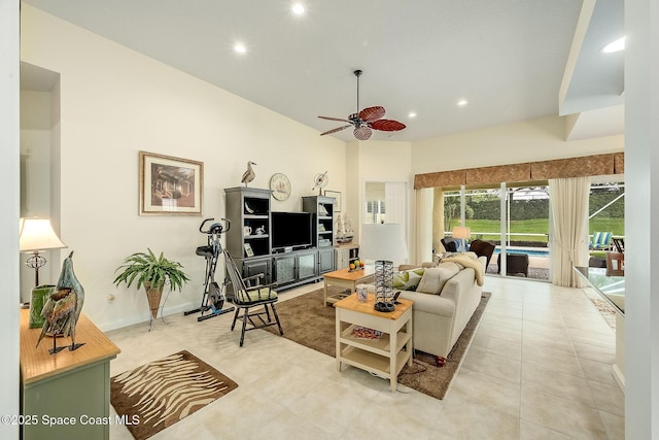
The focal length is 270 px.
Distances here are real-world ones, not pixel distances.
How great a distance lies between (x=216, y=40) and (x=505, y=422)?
14.4 feet

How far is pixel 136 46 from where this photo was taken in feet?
10.5

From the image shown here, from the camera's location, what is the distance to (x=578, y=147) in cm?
498

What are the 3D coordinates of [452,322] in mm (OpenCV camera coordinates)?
(1101, 913, 2375)

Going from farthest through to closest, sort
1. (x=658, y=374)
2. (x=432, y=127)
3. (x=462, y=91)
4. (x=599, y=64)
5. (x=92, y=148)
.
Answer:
(x=432, y=127) > (x=462, y=91) > (x=92, y=148) > (x=599, y=64) > (x=658, y=374)

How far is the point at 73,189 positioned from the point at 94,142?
0.56 m

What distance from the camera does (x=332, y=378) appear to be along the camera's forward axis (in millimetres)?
2201

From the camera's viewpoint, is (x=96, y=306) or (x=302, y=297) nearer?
(x=96, y=306)

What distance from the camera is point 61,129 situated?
110 inches

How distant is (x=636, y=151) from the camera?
0.82m

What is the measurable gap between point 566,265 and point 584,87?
3.64 metres

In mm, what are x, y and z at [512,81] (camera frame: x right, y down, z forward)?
(2684, -2026, 3896)

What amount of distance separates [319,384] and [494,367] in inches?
62.4

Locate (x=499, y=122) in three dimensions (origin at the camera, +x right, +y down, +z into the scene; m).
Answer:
(3.53, -2.02, 5.49)

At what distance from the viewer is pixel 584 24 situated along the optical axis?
2.24 m

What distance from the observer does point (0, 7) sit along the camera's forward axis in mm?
556

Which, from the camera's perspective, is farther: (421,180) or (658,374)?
(421,180)

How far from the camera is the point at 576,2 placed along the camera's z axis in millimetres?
2447

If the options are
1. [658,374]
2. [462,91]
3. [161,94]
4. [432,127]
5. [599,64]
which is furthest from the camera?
[432,127]

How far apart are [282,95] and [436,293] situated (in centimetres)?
379

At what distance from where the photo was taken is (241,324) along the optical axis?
10.9ft

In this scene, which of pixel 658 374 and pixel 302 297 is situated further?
pixel 302 297

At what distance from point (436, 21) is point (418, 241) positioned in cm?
490
